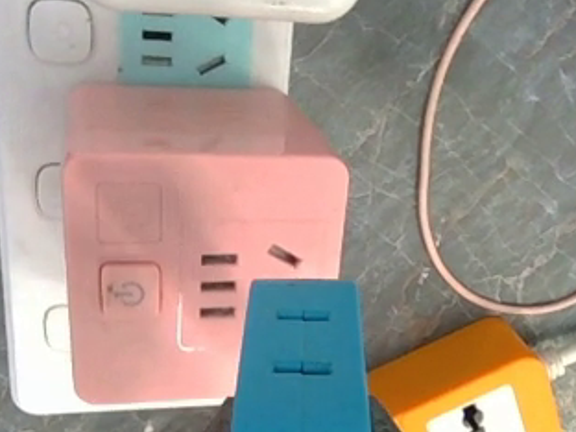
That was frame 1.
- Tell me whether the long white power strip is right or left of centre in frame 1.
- left
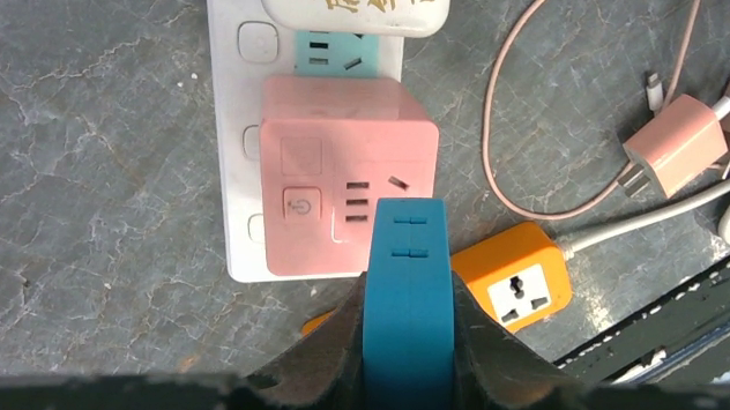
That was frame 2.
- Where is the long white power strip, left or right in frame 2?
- left
